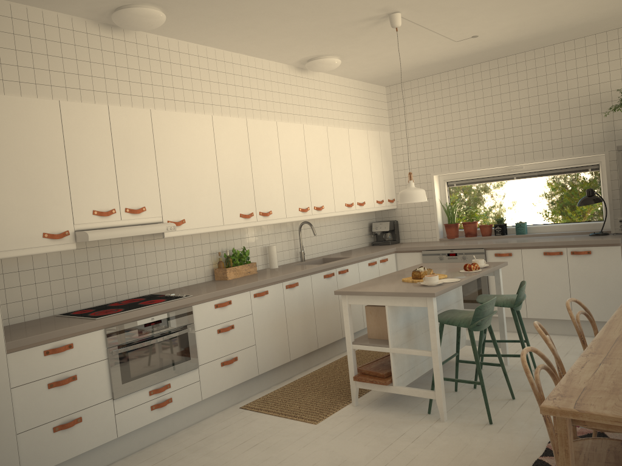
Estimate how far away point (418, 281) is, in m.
4.02
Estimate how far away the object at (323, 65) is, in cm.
524.1
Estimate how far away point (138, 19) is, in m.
3.56
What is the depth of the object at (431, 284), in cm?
373.9
